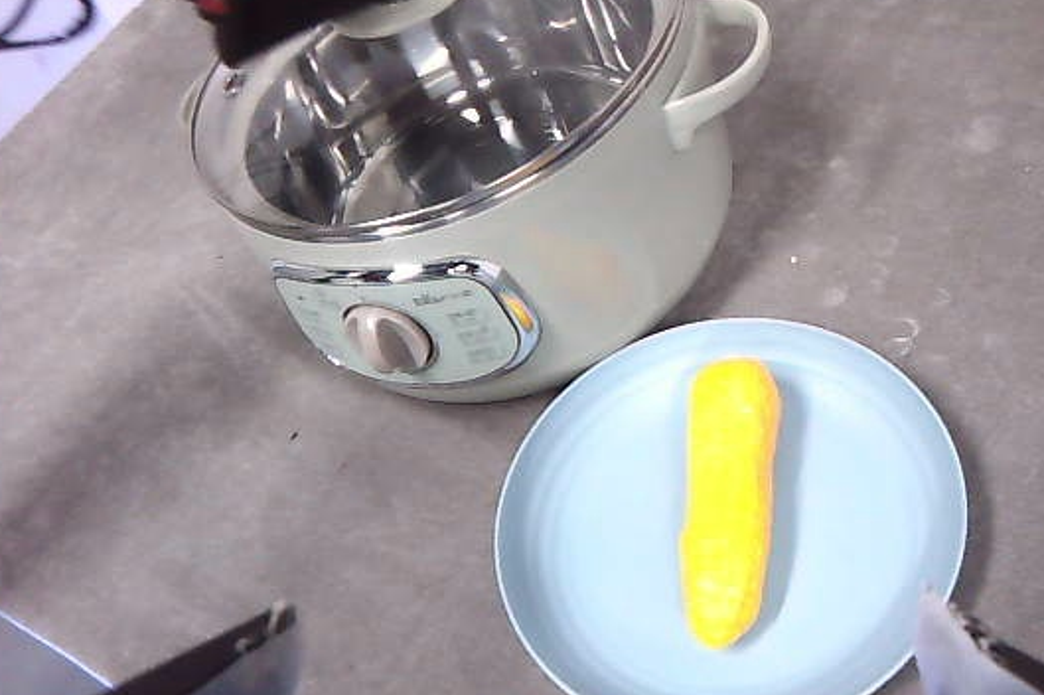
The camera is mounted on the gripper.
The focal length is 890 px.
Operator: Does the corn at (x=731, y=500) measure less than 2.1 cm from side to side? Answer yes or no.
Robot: No.
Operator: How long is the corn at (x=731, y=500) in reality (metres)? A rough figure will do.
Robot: 0.13 m.
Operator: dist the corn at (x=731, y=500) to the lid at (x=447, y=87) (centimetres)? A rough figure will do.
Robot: 32 cm.
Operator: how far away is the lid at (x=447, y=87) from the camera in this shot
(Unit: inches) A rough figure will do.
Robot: 21 in.
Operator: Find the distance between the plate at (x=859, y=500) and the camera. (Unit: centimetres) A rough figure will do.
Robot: 39 cm.
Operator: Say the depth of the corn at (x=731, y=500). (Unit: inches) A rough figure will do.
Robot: 14 in.
